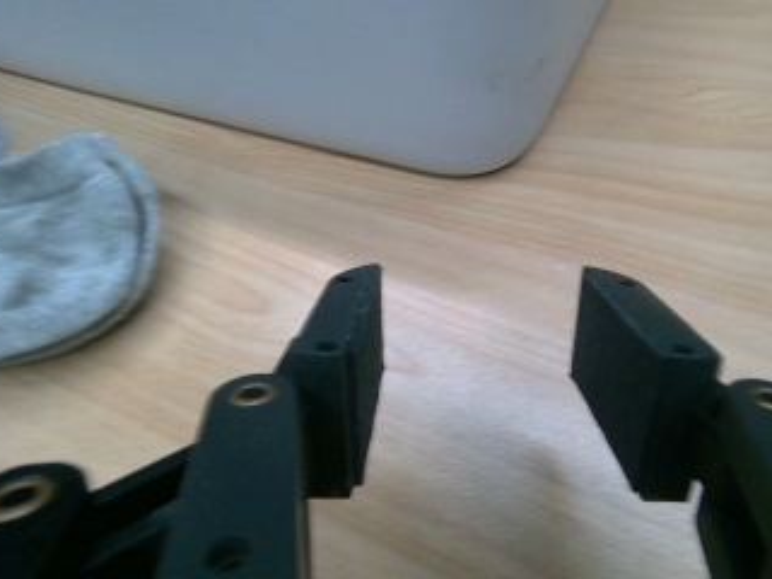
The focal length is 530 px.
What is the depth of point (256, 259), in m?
0.165
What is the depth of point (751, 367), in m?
0.132
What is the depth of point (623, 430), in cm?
8.1
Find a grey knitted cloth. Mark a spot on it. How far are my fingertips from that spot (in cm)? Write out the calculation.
Where the fingertips would meet: pixel (477, 319), depth ≈ 11.2 cm
Grey knitted cloth: pixel (39, 218), depth ≈ 15.0 cm
Ahead = object depth - fingertip depth = 15.0 - 11.2 = 3.8 cm
Right of the fingertips ≈ -12.3 cm
Down from the fingertips ≈ -2.7 cm
Distance = √(ahead² + right² + down²) = √(3.8² + (-12.3)² + (-2.7)²) = 13.2 cm
